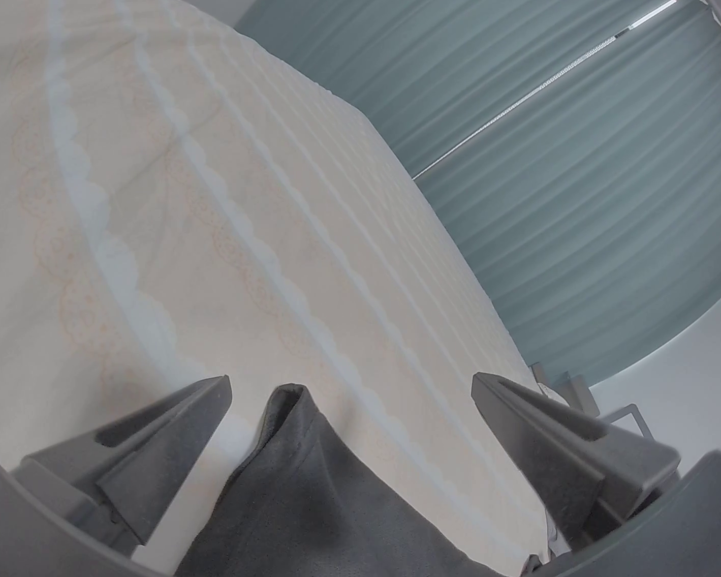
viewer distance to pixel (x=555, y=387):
144.8 cm.
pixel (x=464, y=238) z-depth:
128.1 cm.
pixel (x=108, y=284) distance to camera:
7.3 cm.
